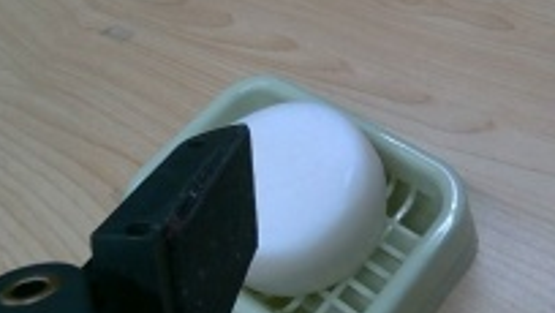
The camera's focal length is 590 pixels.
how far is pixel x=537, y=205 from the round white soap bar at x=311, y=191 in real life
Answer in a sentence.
The segment joining the round white soap bar at x=311, y=191 and pixel x=537, y=205 has a length of 9.2 centimetres.
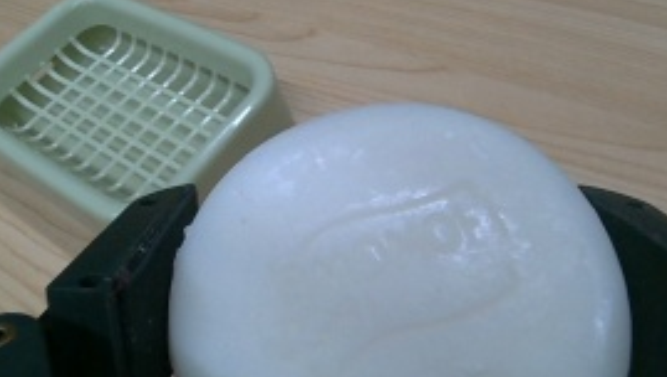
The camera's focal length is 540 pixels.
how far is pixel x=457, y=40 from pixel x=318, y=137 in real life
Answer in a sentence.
The segment joining pixel x=318, y=137 and pixel x=457, y=40 has a length of 17.7 centimetres.
